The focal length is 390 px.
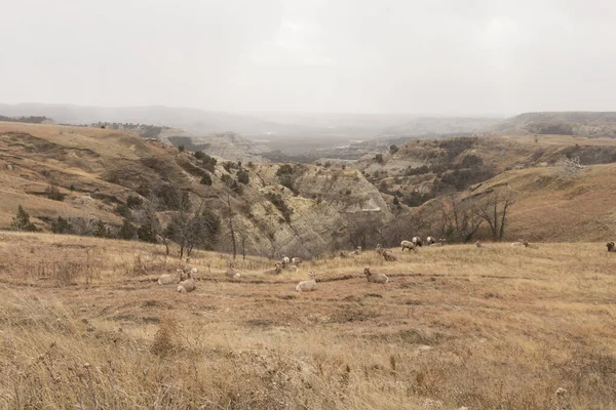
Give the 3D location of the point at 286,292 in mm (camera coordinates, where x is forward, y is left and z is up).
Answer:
(15539, 838, -3494)

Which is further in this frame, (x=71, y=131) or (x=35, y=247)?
(x=71, y=131)

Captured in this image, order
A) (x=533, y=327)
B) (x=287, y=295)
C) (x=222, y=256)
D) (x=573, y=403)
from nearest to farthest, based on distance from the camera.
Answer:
1. (x=573, y=403)
2. (x=533, y=327)
3. (x=287, y=295)
4. (x=222, y=256)

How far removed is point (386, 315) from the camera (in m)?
13.2

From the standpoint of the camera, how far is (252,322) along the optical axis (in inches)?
462

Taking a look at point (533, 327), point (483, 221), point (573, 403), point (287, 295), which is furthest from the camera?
point (483, 221)

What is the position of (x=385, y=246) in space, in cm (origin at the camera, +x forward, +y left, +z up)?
(4547, -903, -484)

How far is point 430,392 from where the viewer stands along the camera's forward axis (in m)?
6.46

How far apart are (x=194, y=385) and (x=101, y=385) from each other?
1048 millimetres

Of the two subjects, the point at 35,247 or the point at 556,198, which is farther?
the point at 556,198

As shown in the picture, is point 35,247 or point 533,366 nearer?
point 533,366

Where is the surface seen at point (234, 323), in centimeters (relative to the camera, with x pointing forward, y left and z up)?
(1141, 215, -347)

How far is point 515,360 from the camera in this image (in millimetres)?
9344

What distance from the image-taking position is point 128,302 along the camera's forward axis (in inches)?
493

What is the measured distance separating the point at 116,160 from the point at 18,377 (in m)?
61.9

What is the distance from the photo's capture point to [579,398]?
677 centimetres

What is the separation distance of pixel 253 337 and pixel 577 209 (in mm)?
48556

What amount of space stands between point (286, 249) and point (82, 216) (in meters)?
26.4

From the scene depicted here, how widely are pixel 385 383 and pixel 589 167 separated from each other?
212 ft

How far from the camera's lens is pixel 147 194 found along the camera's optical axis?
177 ft

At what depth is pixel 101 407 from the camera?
12.8 feet

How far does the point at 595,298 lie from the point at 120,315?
18.7 meters

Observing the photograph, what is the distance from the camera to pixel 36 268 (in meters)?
16.6
